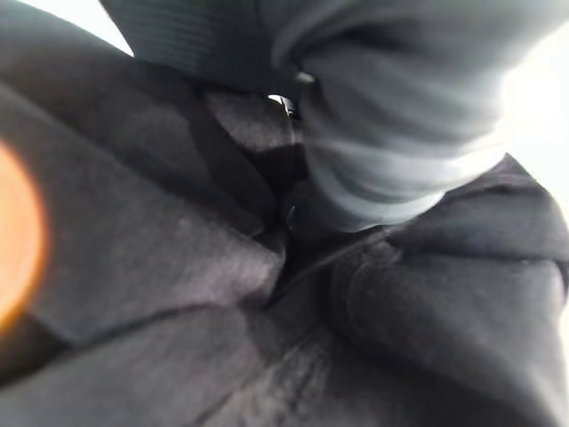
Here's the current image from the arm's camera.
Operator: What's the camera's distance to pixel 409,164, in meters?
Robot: 0.088 m
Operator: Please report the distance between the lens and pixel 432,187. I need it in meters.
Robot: 0.090 m
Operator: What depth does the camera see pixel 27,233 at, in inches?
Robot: 2.6 in
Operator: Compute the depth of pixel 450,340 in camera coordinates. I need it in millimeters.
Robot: 90 mm
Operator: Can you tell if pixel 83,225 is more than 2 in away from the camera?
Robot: Yes
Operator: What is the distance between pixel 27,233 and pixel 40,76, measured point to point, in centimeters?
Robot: 7.8 cm
